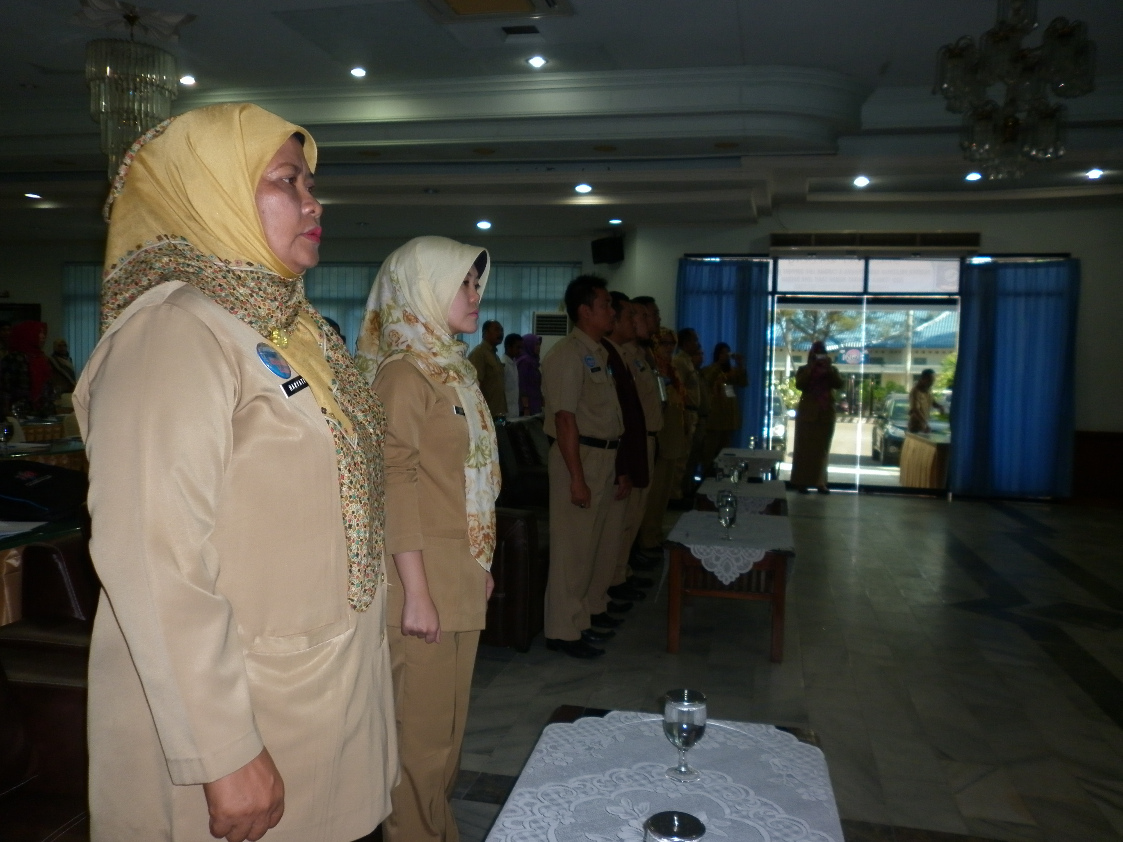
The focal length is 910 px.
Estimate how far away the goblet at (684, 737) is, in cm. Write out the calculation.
Edge pixels: (684, 688), (684, 781)
True size ≈ 17.7 cm
Apparent size = 781 - 688 = 93 px
Depth = focal length * true size / apparent size = 910 * 17.7 / 93 = 173.2 cm
